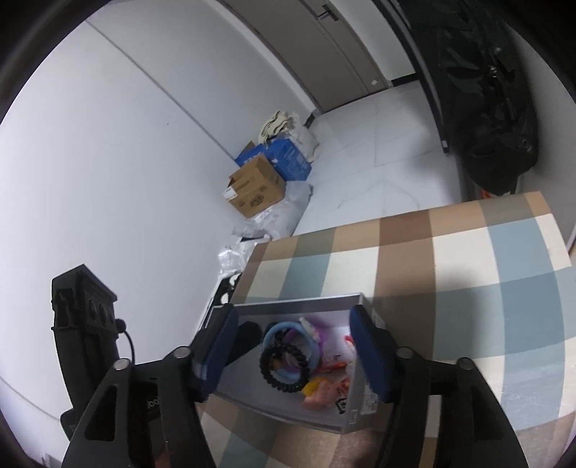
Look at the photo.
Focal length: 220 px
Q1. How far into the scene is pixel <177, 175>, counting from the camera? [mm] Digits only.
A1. 977

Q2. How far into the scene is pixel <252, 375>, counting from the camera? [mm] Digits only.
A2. 225

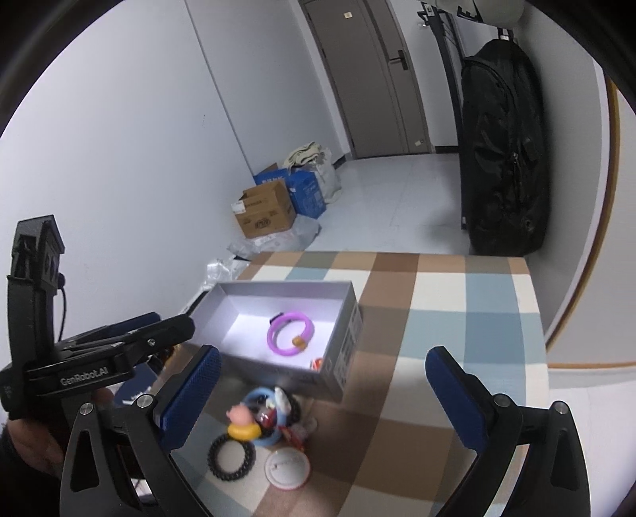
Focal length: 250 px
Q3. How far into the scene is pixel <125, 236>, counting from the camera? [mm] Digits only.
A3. 736

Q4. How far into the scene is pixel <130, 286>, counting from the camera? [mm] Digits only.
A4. 776

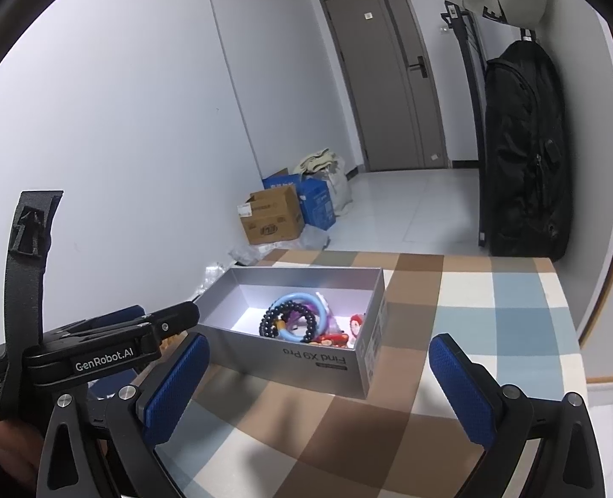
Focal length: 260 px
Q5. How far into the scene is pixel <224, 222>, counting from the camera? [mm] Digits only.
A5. 1255

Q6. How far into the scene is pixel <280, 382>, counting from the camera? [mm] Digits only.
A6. 212

